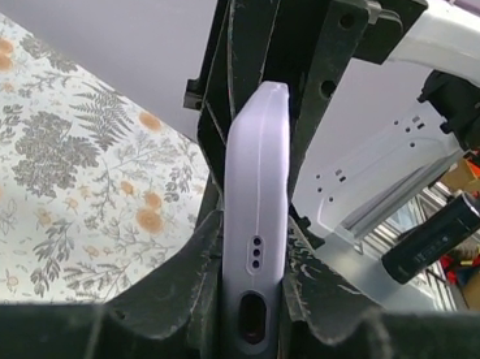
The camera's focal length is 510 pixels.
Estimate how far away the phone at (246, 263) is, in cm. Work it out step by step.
True size ≈ 1.2 cm
Edges: (222, 263), (283, 265)
Size in pixels = √((283 − 222)² + (265 − 263)²) = 61 px
Distance = focal length × true size / size in pixels = 510 × 1.2 / 61 = 10.0 cm
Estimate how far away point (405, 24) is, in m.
0.374
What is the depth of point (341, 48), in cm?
24.3
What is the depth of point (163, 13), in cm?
81.9
